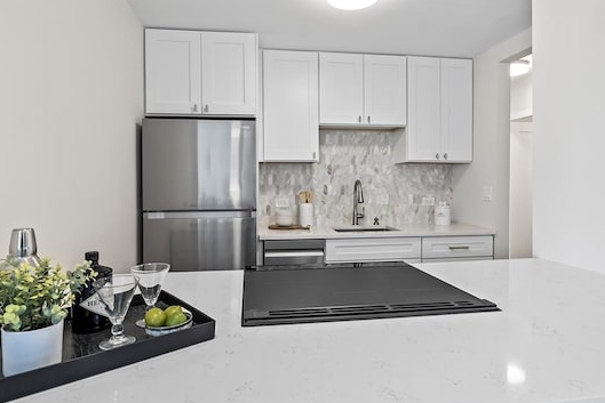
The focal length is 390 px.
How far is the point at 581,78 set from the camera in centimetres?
162

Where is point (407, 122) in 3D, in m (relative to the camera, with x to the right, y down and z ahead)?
(0.90, -0.68, 3.32)

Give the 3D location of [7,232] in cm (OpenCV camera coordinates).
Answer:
(-91, 9, 122)

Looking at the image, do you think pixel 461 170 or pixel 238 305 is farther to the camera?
pixel 461 170

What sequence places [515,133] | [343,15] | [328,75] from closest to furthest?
1. [343,15]
2. [328,75]
3. [515,133]

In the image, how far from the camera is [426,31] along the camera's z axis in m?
2.78

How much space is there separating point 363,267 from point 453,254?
5.62 feet

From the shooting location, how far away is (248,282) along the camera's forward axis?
57.6 inches

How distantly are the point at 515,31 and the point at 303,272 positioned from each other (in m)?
2.45

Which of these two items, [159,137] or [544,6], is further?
[159,137]

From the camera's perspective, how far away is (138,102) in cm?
263

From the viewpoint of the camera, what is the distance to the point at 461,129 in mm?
3378

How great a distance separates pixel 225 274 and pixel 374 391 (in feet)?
3.27

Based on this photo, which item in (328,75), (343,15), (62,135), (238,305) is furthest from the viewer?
(328,75)

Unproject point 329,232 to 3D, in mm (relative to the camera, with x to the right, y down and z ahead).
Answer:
(215, 239, 3061)

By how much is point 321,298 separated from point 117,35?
189 cm

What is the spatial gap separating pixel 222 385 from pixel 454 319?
2.14 feet

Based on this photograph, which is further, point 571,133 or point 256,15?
point 256,15

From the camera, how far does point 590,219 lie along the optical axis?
5.27ft

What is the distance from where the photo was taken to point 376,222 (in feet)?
11.8

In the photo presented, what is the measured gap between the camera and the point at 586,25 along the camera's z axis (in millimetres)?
1591

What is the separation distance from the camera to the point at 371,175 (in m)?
3.64

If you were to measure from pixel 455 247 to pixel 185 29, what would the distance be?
2.61 metres
